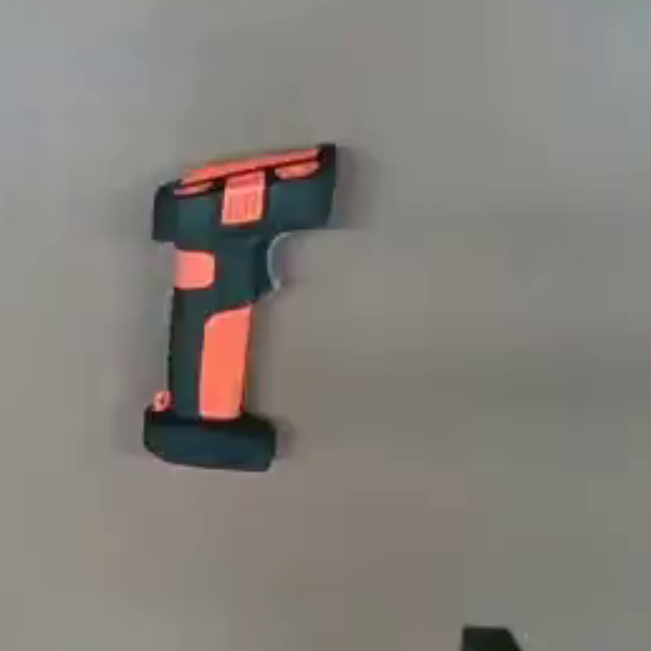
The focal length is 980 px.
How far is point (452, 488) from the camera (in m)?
0.615
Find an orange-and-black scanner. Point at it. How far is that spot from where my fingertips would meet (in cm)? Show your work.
Where the fingertips would meet: at (177, 642), depth ~ 15.6 cm
Orange-and-black scanner: at (220, 215), depth ~ 54.9 cm
Forward = object depth - fingertip depth = 54.9 - 15.6 = 39.3 cm
Right of the fingertips ~ 0.4 cm
Down from the fingertips ~ -11.1 cm
Straight-line distance = sqrt(forward**2 + right**2 + down**2) = sqrt(39.3**2 + 0.4**2 + (-11.1)**2) = 40.8 cm
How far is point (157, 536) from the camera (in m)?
0.625
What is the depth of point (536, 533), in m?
0.620
